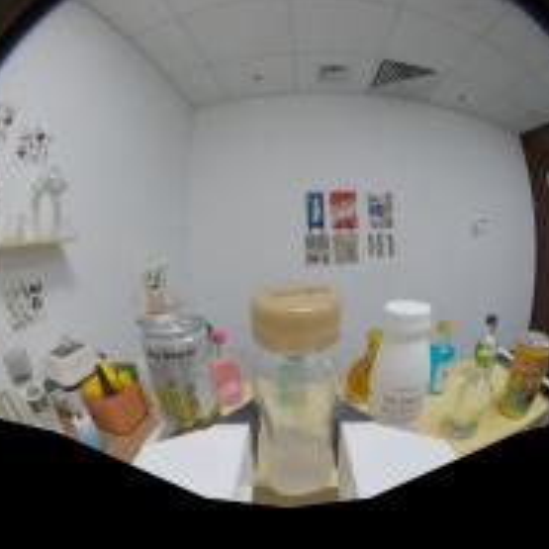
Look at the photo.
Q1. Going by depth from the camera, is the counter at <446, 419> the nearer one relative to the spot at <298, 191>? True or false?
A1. true

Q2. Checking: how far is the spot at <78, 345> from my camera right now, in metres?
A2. 0.677 metres from the camera.

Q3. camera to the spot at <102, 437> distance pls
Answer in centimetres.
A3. I'd say 50.9 centimetres.

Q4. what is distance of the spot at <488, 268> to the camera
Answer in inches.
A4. That's 70.8 inches.

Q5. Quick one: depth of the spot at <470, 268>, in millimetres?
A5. Close to 1825 millimetres.

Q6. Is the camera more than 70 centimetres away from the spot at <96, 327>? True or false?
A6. true

